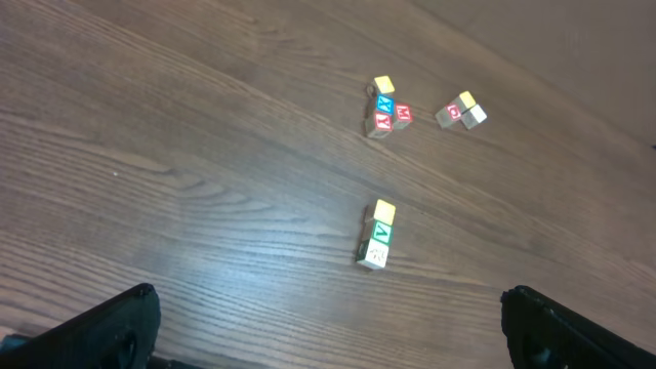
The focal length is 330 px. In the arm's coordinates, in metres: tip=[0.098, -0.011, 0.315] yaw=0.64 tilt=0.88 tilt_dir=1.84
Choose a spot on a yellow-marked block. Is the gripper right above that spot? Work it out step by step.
Yellow-marked block: at (381, 211)
Spot straight below the gripper: (211, 303)
Error right in the picture ~ 0.209 m
Error up in the picture ~ 0.125 m
Picture right, in the arm's axes = (cos(yaw), sin(yaw)) = (cos(0.64), sin(0.64)) = (0.802, 0.597)
Picture up, in the arm's axes = (-sin(yaw), cos(yaw)) = (-0.597, 0.802)
Move = error right * picture right + error up * picture up = 0.209 * (0.802, 0.597) + 0.125 * (-0.597, 0.802) = (0.093, 0.225) m
New position = tip + move = (0.098, -0.011) + (0.093, 0.225) = (0.191, 0.214) m
Length of the move = sqrt(0.093**2 + 0.225**2) = 0.243 m
Lined up (within 0.02 m)? 0.243 >= 0.02, so no
